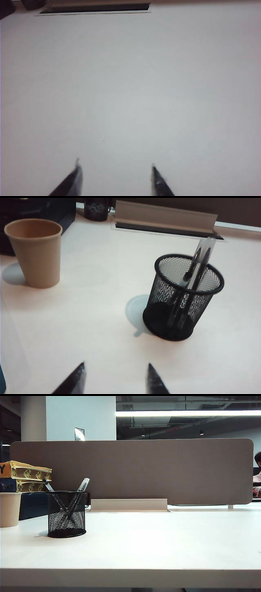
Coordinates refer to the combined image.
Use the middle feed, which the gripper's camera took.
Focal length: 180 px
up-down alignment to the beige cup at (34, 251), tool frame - 8 mm up
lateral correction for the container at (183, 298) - 67 mm to the right
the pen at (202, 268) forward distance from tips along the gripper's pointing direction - 181 mm
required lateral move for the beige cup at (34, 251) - left
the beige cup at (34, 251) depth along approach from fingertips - 193 mm
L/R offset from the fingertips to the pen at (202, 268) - 102 mm to the right
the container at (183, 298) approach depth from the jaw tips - 127 mm
